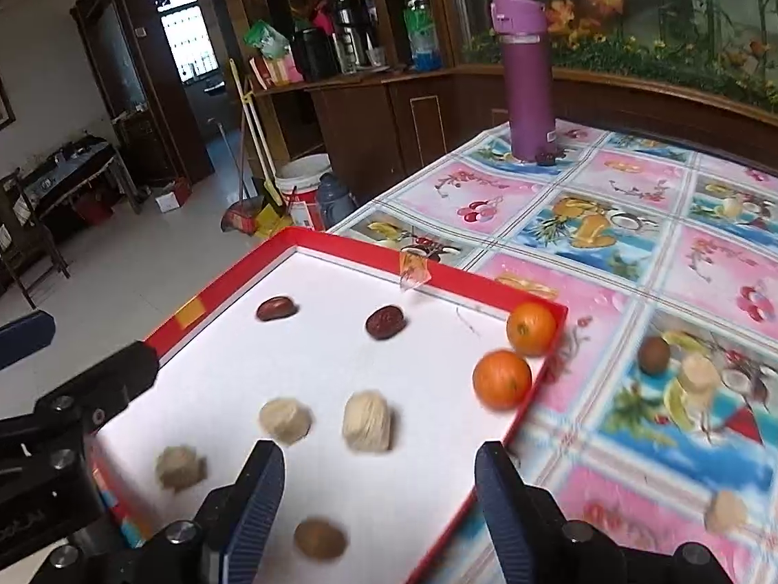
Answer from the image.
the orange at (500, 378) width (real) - 0.032m.
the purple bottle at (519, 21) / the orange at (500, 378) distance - 0.417m.
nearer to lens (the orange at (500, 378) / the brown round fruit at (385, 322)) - The orange.
